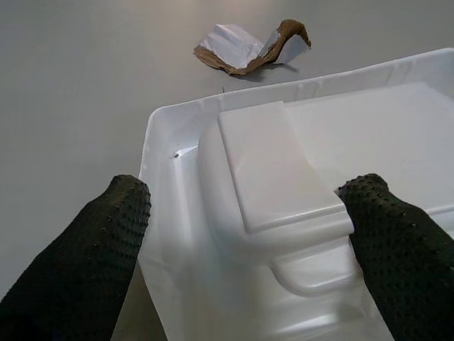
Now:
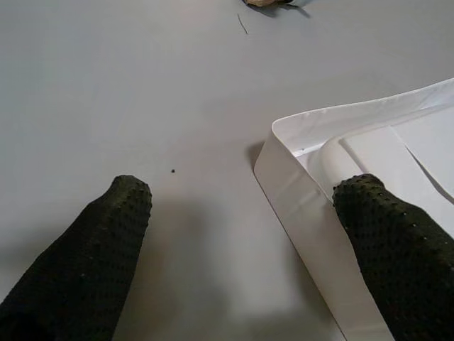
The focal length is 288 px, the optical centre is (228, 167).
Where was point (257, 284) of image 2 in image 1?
out of view
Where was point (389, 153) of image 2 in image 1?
hidden
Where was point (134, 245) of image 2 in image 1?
on the gripper
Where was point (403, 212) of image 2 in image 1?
on the gripper
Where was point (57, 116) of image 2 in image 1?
hidden
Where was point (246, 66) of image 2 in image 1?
hidden
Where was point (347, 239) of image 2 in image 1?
on the gripper
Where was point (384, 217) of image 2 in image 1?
on the gripper
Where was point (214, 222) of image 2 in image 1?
out of view
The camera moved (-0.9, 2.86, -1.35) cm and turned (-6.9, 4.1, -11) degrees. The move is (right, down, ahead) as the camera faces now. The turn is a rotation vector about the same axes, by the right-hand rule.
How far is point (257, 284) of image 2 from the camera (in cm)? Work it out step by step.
Match in image 1: out of view, so can't triangulate
Depth by eye ≈ 11.3 cm
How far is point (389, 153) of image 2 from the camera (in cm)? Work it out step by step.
Match in image 1: hidden, so can't triangulate
Depth by eye ≈ 13.6 cm
